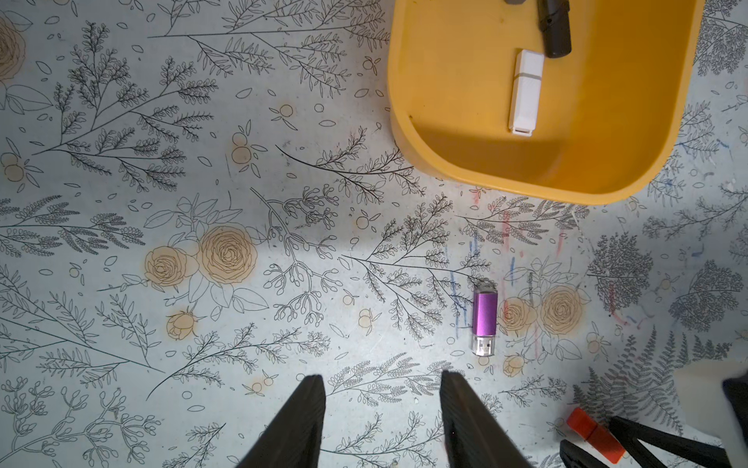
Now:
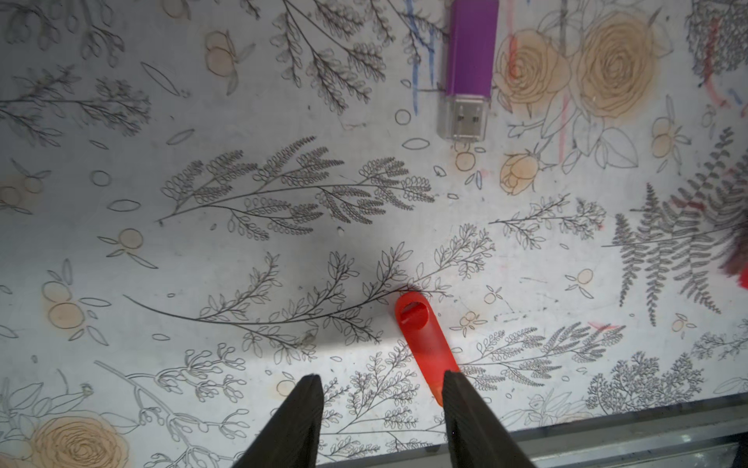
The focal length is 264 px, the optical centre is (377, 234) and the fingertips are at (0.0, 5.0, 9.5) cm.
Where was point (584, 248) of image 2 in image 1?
[556, 405]
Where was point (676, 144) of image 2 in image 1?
[602, 345]
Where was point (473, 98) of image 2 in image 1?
[487, 336]
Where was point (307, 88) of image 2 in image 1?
[404, 330]
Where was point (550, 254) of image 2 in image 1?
[536, 410]
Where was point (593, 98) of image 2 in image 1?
[551, 325]
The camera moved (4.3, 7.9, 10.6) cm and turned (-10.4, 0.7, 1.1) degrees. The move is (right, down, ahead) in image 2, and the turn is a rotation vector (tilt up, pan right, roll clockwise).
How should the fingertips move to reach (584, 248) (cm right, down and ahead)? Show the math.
Match in image 1: (556, 405)
Lens distortion: small, but non-square pixels can throw off triangulation
Depth ≈ 12.7 cm
Right of the camera = (x − centre x) × depth / focal length = (584 − 377) × 12.7 / 264 = 10.0 cm
Down from the camera = (y − centre y) × depth / focal length = (248 − 234) × 12.7 / 264 = 0.7 cm
From the fingertips = (right, down, depth) − fingertips = (10.0, 0.7, 12.7) − (0.0, 5.0, 9.5) = (10.0, -4.3, 3.2) cm
Between the fingers? no
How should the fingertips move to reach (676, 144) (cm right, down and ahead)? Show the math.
Match in image 1: (602, 345)
Lens distortion: small, but non-square pixels can throw off triangulation
Depth ≈ 12.0 cm
Right of the camera ≈ 13.6 cm
Down from the camera ≈ -3.9 cm
From the fingertips = (right, down, depth) − fingertips = (13.6, -3.9, 12.0) − (0.0, 5.0, 9.5) = (13.6, -8.9, 2.5) cm
Between the fingers? no
